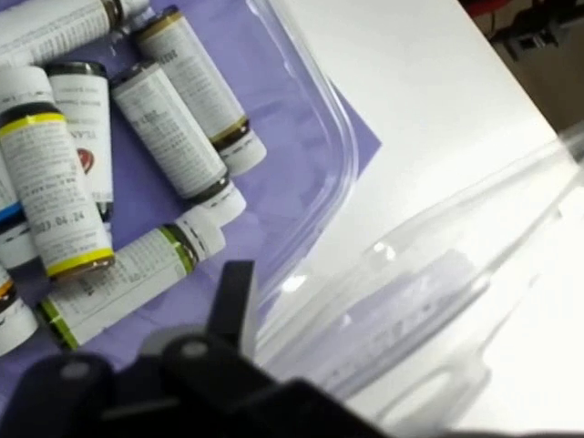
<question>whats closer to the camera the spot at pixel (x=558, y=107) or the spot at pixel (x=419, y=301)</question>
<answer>The spot at pixel (x=419, y=301).</answer>
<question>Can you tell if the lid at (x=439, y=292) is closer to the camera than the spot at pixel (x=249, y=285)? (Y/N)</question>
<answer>N.</answer>
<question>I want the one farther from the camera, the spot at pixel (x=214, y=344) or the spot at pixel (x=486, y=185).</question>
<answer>The spot at pixel (x=486, y=185).</answer>
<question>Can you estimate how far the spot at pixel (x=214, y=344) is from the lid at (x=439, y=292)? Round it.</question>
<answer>About 30 cm.</answer>
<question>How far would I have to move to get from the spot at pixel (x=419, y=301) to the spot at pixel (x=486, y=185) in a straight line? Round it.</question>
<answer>About 9 cm.</answer>
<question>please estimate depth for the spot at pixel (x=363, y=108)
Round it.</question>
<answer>About 37 cm.</answer>
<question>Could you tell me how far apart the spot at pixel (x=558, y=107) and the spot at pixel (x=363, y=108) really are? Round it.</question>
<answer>About 156 cm.</answer>
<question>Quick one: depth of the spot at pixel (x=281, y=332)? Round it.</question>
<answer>About 34 cm.</answer>
